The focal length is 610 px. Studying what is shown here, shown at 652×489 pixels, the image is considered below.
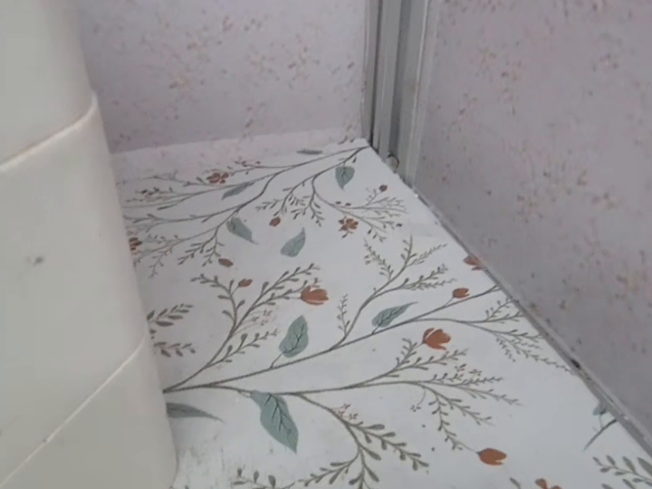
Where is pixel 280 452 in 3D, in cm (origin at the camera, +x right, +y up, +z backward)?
(-2.1, -8.8, -26.5)

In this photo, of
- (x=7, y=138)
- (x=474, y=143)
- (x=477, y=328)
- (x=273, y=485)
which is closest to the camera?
(x=7, y=138)

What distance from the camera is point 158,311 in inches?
13.36

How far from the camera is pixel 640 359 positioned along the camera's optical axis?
33.9cm

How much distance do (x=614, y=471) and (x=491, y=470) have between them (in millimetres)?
54

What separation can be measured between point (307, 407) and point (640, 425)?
0.200 m

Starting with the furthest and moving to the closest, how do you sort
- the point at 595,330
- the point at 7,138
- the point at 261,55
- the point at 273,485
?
the point at 261,55, the point at 595,330, the point at 273,485, the point at 7,138

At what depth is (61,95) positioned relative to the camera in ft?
0.516

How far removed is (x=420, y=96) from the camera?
0.514m

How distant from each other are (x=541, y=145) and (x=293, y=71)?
0.211m

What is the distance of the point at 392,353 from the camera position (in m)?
0.316

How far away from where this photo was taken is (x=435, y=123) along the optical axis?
507 millimetres

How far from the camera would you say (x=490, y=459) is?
264mm

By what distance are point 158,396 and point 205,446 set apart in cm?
5.0

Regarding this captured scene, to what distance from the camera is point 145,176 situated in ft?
1.513

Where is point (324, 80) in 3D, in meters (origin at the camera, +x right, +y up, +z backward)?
(-0.001, 0.122, -0.524)

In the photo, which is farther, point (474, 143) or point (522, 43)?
point (474, 143)

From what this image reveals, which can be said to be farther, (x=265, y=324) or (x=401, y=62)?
(x=401, y=62)

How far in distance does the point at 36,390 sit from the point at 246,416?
0.126 metres

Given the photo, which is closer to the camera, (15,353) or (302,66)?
(15,353)

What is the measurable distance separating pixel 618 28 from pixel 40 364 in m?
0.311

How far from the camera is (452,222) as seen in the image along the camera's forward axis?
0.500 m

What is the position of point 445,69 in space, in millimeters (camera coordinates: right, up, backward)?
(90, 119, -483)
